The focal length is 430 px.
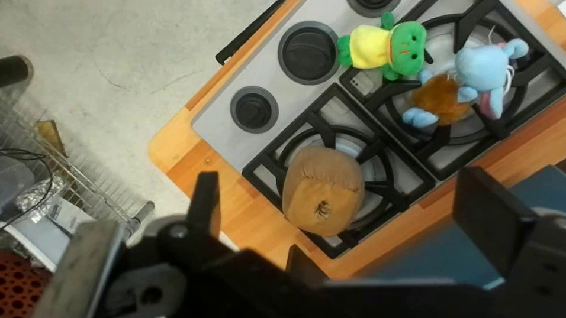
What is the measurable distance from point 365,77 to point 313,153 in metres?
0.087

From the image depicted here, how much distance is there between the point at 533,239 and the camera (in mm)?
109

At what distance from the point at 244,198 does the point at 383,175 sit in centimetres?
15.5

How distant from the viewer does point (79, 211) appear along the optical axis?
114.4cm

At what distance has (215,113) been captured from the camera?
0.443 metres

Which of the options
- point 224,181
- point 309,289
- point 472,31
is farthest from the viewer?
point 224,181

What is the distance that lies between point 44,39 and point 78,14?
4.98 inches

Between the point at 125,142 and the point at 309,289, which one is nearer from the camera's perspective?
the point at 309,289

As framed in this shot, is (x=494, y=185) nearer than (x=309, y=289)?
No

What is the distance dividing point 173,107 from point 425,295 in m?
1.089

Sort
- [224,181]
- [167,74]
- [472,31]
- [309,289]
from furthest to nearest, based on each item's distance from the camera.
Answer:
[167,74], [224,181], [472,31], [309,289]

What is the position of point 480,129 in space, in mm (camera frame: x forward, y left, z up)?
(394, -176, 27)

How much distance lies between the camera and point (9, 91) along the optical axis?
1192 mm

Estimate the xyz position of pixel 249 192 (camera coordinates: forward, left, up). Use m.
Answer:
(0.481, 0.037, -0.037)

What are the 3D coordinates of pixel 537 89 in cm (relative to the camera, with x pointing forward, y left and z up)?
(37.5, -21.6, 6.0)

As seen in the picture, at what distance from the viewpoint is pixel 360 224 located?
451 mm

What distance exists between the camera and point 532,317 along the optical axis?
0.078m

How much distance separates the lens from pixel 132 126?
116.6 cm

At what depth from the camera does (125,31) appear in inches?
41.87

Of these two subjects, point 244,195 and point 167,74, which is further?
point 167,74

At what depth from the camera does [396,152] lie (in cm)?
41.0

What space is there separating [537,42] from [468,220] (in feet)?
0.894

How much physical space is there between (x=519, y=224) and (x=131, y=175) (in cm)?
120.8
